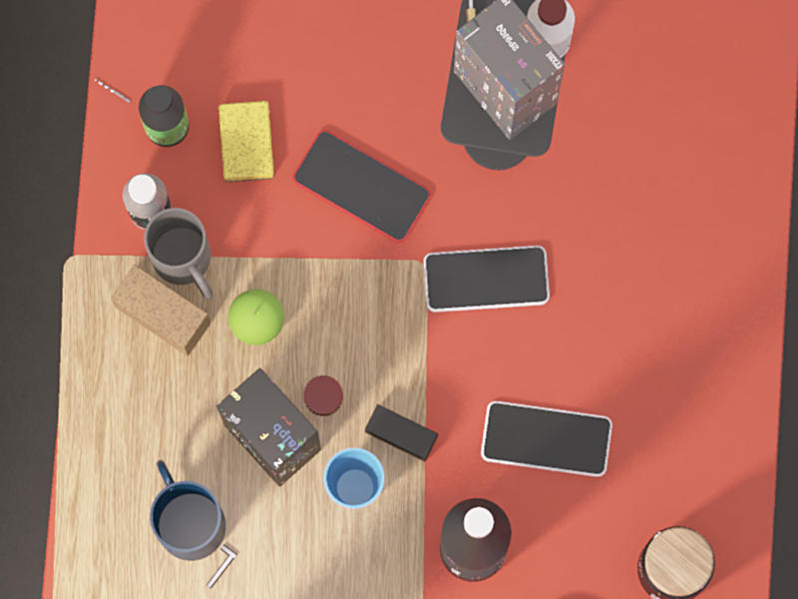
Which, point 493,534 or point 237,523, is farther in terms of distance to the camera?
point 237,523

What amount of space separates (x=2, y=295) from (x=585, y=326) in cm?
105.6

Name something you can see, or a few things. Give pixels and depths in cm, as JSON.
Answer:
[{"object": "bottle", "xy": [475, 539], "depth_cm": 359.1}, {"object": "jar", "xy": [675, 564], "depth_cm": 374.4}]

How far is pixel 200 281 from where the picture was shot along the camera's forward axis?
12.496 ft

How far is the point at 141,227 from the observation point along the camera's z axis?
12.794 ft

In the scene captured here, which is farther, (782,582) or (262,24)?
(782,582)

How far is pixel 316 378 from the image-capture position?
3.863m

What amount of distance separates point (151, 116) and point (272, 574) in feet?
1.763

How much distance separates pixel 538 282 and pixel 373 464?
297 mm

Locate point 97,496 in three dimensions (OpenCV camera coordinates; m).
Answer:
(-0.344, 0.225, 3.861)

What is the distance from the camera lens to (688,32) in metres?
3.951

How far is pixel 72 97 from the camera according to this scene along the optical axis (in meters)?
4.675

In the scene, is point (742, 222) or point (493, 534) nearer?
point (493, 534)

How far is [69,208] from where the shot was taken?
15.253 feet

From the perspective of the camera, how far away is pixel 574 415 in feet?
12.689

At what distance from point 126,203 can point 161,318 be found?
0.137m

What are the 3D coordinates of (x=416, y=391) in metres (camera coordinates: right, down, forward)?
(0.020, 0.106, 3.880)

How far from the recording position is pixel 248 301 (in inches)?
151.20
